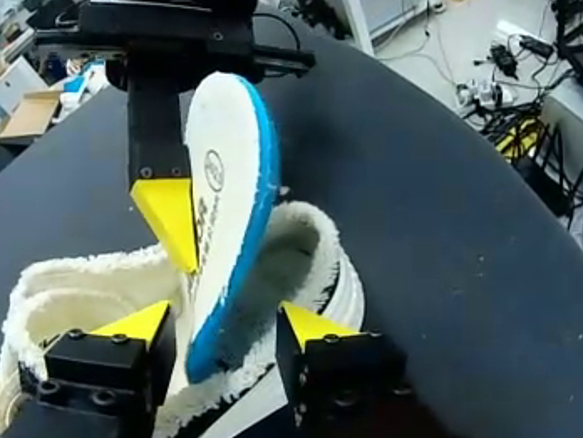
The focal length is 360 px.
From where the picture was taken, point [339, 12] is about 142.4cm away.
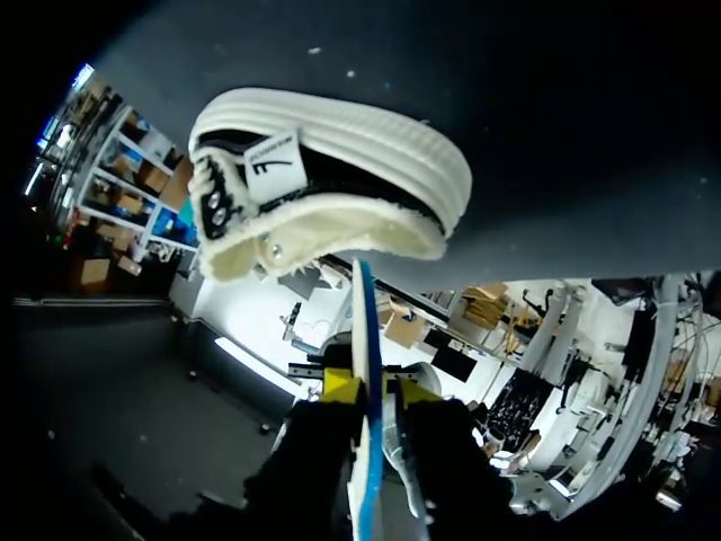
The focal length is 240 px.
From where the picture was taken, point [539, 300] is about 200.5cm away.
